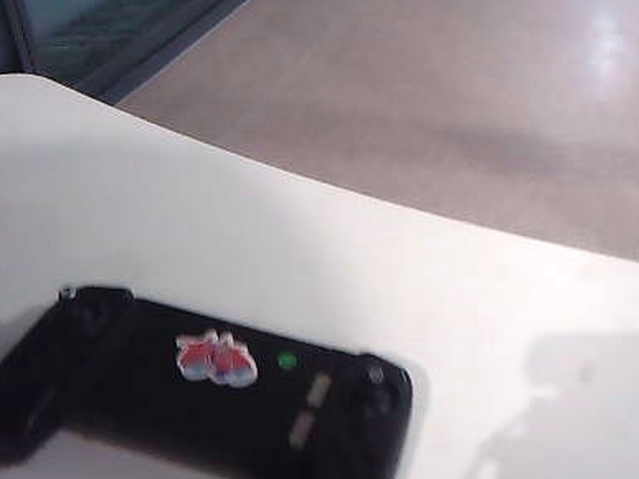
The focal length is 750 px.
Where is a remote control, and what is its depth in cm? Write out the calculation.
Location: (307, 417)
Edges: (2, 361), (397, 462)
Size in the image = √((397 - 2)² + (462 - 361)²) = 408 px
Actual size ≈ 21.2 cm
Distance = focal length × actual size / size in the image = 750 × 21.2 / 408 = 39.0 cm
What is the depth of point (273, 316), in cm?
47.9
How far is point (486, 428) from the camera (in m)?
0.424
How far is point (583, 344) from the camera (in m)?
0.476
